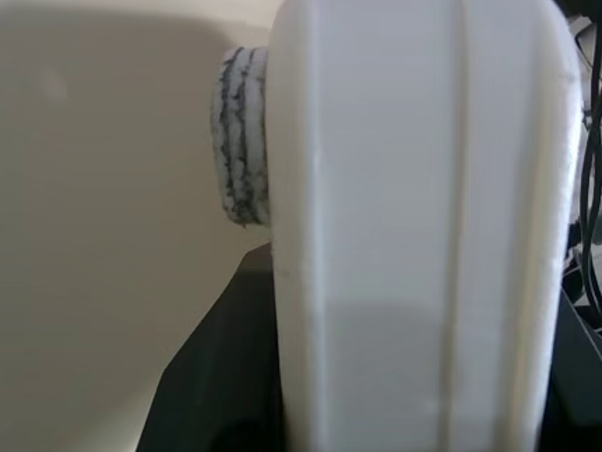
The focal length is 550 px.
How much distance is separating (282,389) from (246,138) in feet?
0.094

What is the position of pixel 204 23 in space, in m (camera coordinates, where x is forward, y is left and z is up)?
(0.167, 0.029, 0.062)

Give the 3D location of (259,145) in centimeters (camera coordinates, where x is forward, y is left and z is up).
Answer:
(6.3, 0.5, 0.9)

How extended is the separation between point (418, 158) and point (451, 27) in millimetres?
14

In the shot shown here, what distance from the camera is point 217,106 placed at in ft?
0.212

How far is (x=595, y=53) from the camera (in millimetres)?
327

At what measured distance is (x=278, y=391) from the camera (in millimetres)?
63

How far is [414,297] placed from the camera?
5.8cm

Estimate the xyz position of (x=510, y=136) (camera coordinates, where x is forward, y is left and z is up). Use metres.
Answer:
(0.055, -0.022, 0.009)

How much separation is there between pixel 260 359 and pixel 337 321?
0.038 feet

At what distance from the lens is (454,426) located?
59 millimetres

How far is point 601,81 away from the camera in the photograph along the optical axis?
0.336m

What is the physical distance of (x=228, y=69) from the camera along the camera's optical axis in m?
0.065

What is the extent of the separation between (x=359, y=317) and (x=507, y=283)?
0.053 feet

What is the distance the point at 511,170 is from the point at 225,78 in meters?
0.034

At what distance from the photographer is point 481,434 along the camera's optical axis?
0.059 metres

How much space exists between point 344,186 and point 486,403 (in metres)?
0.028

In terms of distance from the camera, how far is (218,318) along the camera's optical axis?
72mm
